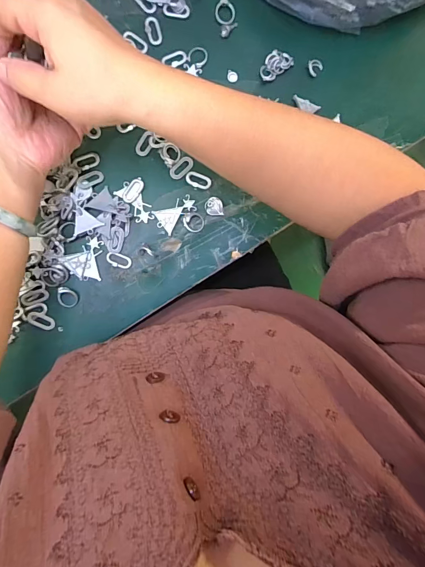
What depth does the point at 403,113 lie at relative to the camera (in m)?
0.37

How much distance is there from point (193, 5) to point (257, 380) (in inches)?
14.39

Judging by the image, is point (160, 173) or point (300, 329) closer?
point (300, 329)

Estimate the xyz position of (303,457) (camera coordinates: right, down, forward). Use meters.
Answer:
(0.049, 0.094, 0.181)

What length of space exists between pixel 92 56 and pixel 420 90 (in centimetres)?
35.5

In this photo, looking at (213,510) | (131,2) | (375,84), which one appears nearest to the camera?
(213,510)

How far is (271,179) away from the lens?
25.4cm

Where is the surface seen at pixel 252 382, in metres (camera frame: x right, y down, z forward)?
(0.025, 0.062, 0.213)

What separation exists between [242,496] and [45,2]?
0.30 meters

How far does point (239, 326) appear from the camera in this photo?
24.7 cm

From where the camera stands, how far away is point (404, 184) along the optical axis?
232mm

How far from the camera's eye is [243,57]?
34.6 centimetres

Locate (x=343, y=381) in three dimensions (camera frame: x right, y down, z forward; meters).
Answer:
(0.076, 0.057, 0.195)

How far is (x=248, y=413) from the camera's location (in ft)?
0.68

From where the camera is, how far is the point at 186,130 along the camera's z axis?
22.9 cm

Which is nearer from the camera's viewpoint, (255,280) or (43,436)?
(43,436)

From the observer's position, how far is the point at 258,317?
9.94 inches

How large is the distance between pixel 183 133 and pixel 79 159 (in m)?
0.16

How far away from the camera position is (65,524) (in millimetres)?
174

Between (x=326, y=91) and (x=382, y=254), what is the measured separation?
23.4 centimetres

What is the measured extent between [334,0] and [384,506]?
397 mm

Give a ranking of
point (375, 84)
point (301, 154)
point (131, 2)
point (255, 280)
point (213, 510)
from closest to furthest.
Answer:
point (213, 510), point (301, 154), point (131, 2), point (375, 84), point (255, 280)
